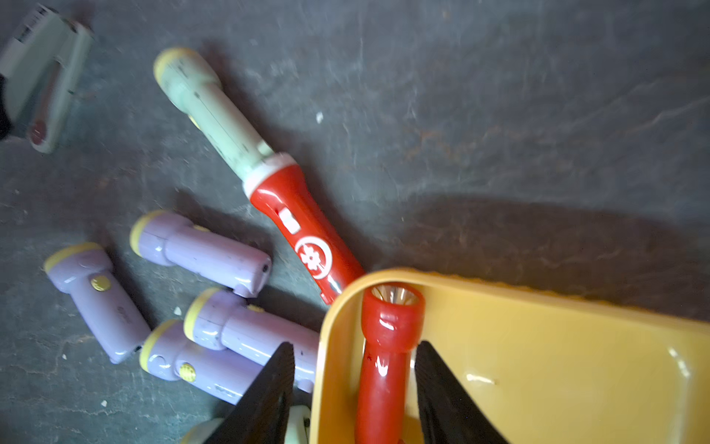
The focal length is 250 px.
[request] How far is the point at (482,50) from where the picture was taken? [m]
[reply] 0.190 m.
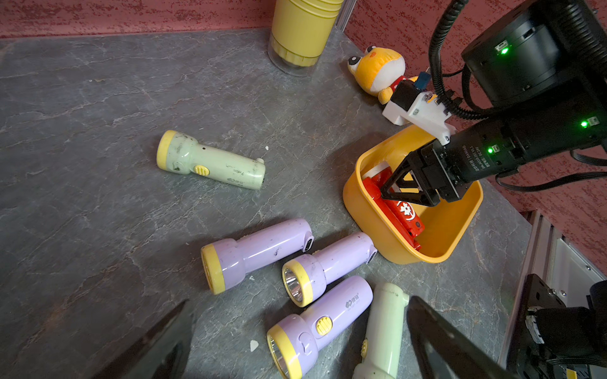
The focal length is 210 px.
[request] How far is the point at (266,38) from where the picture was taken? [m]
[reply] 0.482 m.
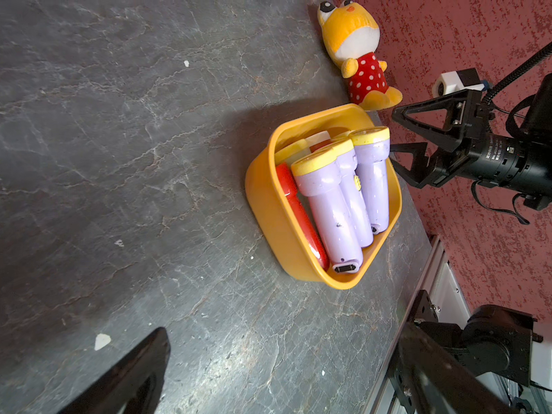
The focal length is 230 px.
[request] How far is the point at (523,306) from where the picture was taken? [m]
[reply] 0.528 m.
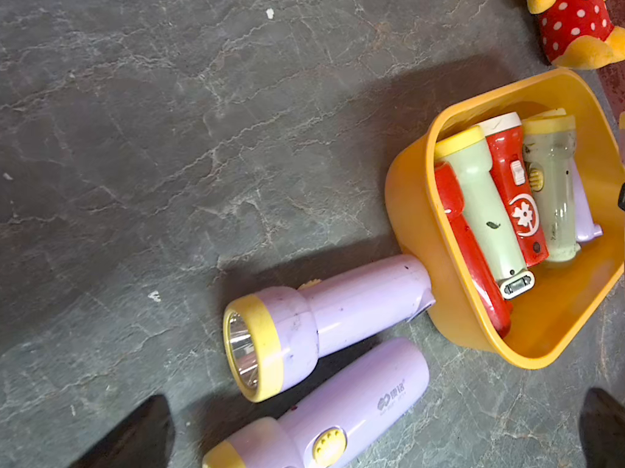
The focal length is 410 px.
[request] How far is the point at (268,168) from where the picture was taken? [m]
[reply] 0.257 m.
